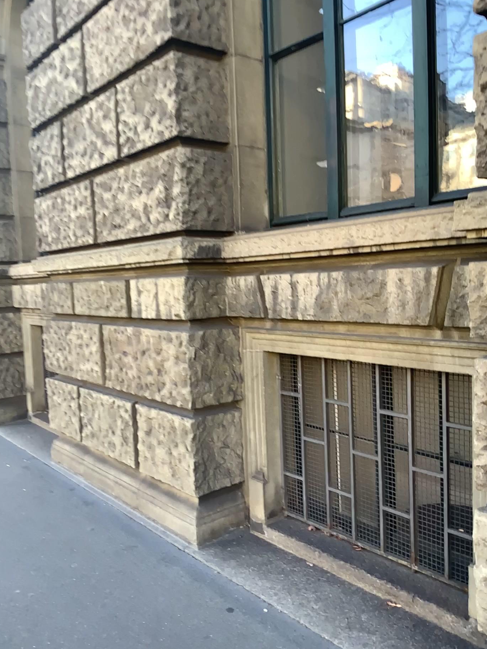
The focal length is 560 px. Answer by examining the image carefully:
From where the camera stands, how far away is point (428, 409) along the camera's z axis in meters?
2.57

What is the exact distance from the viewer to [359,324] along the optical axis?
2639mm

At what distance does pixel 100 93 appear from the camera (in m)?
3.72

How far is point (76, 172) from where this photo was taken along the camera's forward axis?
13.5 feet

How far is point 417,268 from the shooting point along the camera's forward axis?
2330 millimetres

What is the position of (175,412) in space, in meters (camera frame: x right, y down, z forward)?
(-0.40, 0.52, 3.35)

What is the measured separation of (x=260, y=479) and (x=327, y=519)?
48 cm

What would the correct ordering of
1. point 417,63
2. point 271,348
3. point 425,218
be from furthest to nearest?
1. point 271,348
2. point 417,63
3. point 425,218

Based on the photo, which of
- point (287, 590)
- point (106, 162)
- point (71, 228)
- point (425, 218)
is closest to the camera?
point (425, 218)

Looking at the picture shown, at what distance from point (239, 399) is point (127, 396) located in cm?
82

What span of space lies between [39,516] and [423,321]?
9.49 feet

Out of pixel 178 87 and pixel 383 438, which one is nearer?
pixel 383 438

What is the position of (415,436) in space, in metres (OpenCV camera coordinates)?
(0.80, 0.52, 2.65)

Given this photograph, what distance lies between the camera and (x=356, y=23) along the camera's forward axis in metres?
2.93

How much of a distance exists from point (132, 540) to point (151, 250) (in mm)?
1756

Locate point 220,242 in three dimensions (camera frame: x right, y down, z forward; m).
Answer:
(-0.13, -0.47, 3.23)

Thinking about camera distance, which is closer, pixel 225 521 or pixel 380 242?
pixel 380 242

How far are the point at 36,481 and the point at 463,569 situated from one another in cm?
324

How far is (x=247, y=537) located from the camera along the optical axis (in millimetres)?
3300

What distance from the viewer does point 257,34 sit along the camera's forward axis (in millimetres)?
3342

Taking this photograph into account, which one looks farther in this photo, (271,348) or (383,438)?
(271,348)

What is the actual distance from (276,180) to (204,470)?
6.31 ft

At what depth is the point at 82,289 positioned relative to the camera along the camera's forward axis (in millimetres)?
4251
